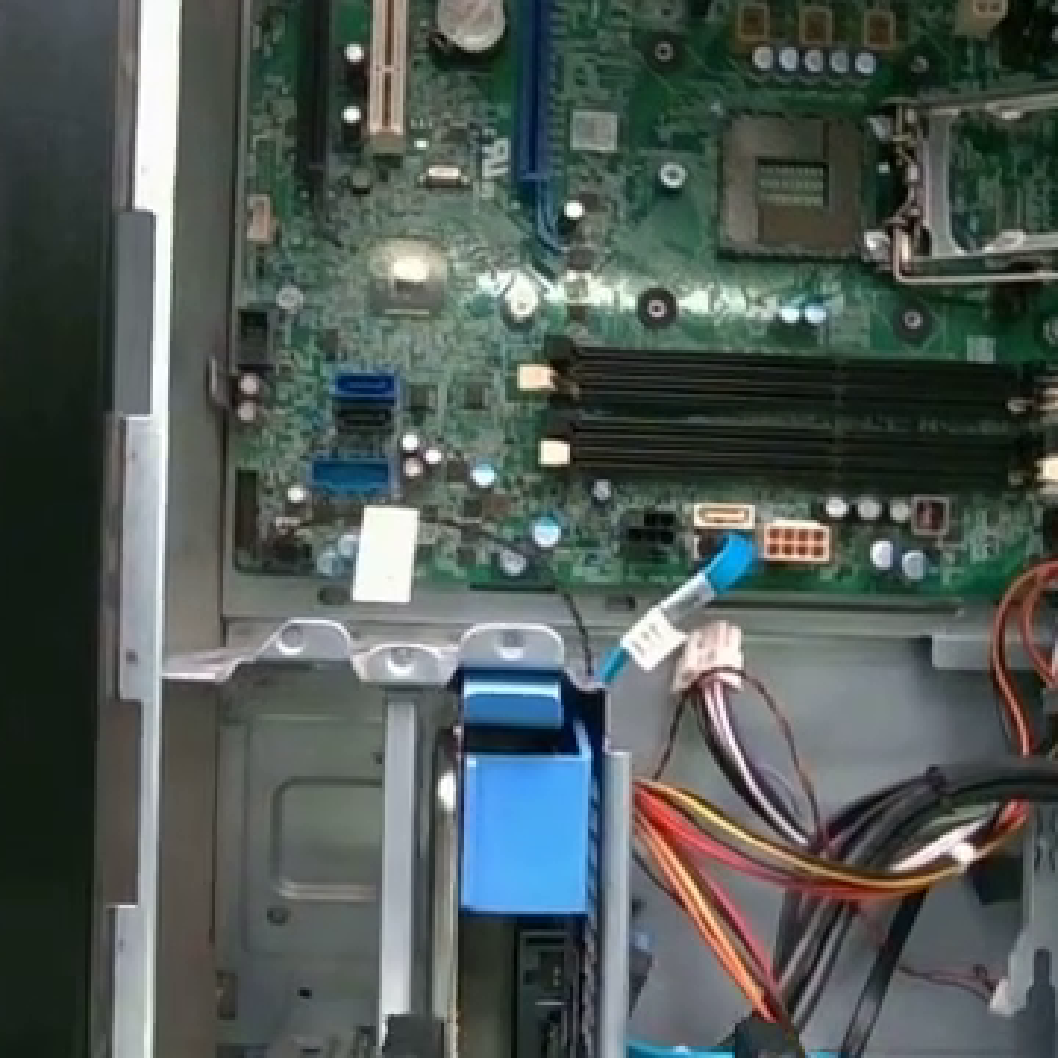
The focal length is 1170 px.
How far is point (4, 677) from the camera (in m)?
0.176
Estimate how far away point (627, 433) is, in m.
0.332
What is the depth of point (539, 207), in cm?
32.6
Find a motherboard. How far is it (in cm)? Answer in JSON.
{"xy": [586, 292], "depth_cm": 33.8}
